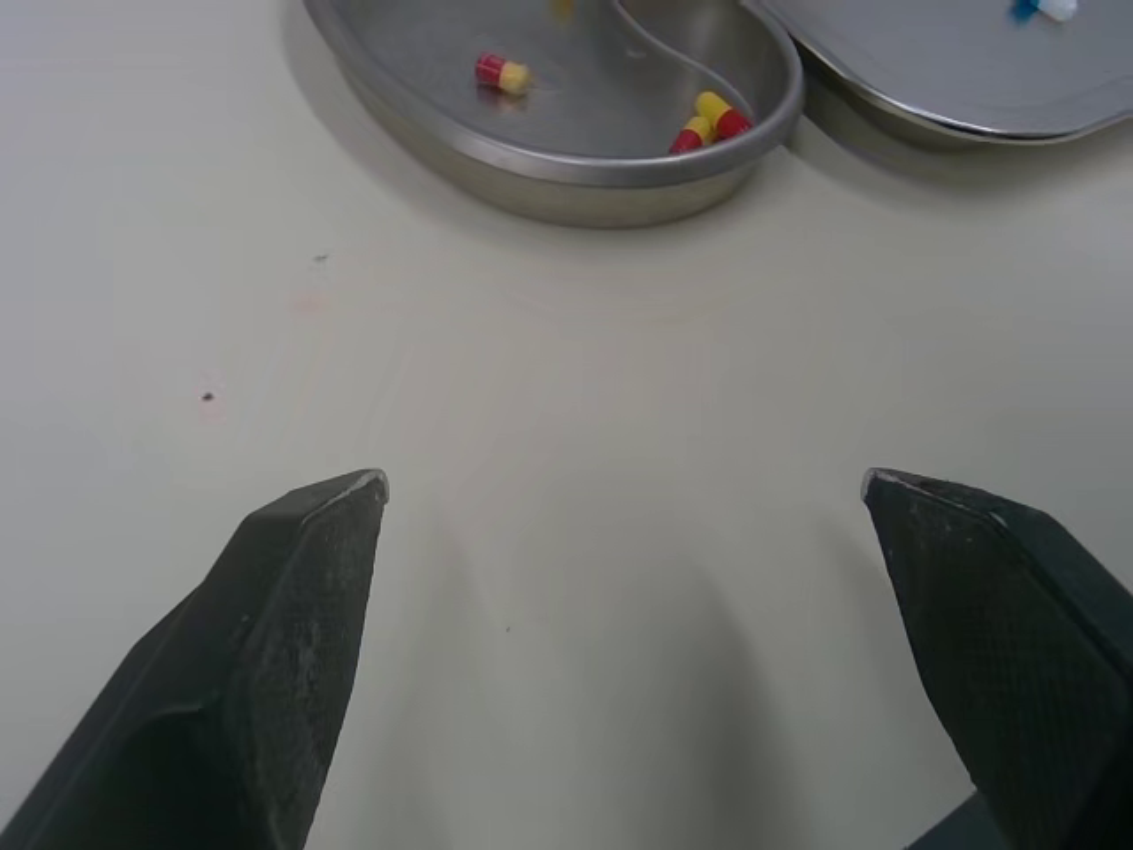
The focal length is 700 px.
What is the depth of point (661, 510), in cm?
14.2
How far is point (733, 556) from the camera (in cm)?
13.8
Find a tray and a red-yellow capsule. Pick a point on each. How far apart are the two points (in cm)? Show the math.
Tray: at (639, 52), depth ≈ 21.6 cm
Red-yellow capsule: at (505, 75), depth ≈ 20.3 cm
Difference in the image plane ≈ 4.3 cm
Depth difference = 21.6 - 20.3 = 1.3 cm
Total distance = sqrt(difference in the image plane^2 + depth difference^2) = sqrt(4.3^2 + 1.3^2) = 4.5 cm
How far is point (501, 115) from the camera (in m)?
0.20
